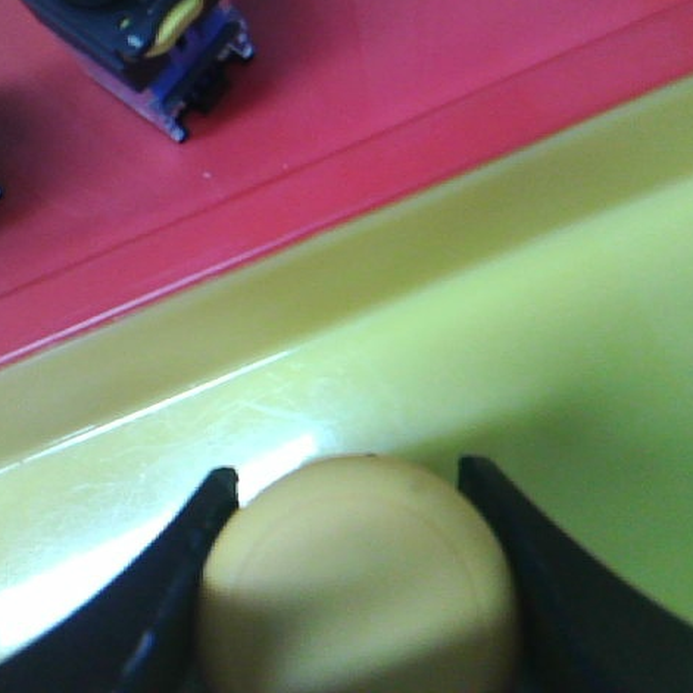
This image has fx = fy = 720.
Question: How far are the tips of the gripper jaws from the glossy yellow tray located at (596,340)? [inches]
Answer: 3 inches.

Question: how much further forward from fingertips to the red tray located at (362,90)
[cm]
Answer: 9 centimetres.

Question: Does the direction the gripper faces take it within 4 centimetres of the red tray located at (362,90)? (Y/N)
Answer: N.

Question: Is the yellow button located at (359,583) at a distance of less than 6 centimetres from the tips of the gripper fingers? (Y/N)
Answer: Y.

